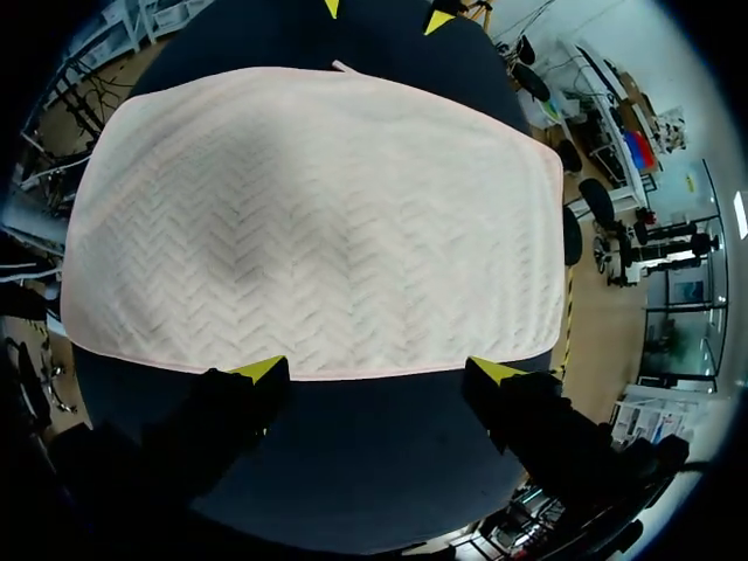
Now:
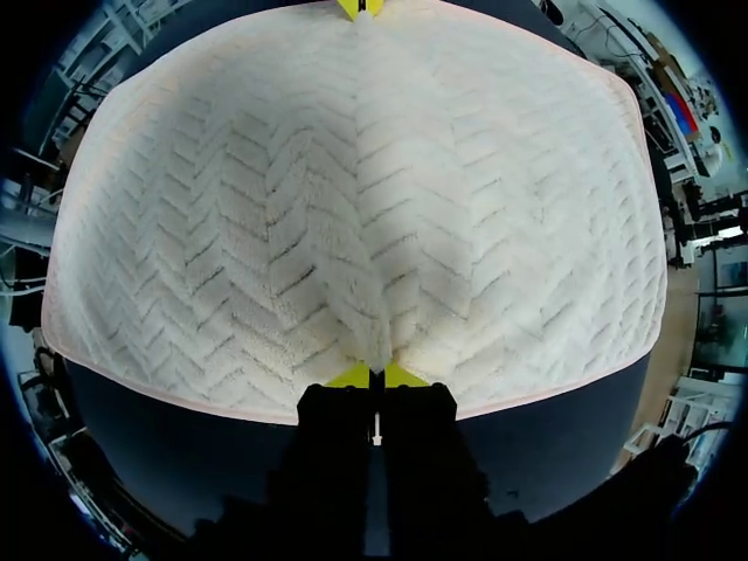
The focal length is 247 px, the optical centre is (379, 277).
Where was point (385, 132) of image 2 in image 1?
[362, 207]
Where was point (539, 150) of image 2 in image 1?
[456, 216]
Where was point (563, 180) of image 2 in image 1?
[470, 235]
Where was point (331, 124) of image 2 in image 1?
[331, 198]
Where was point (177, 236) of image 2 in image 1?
[225, 258]
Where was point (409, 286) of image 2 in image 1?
[370, 297]
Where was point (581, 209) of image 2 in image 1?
[480, 253]
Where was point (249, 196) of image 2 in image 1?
[281, 239]
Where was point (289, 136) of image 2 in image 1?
[305, 202]
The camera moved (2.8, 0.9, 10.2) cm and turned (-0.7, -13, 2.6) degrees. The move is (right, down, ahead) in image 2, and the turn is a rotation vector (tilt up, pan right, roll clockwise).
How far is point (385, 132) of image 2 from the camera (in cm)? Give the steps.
Match in image 1: (362, 207)
Lens distortion: too large to triangulate
Depth ~ 11.4 cm
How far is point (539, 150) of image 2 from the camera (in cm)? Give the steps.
Match in image 1: (456, 216)
Lens distortion: too large to triangulate
Depth ~ 11.9 cm
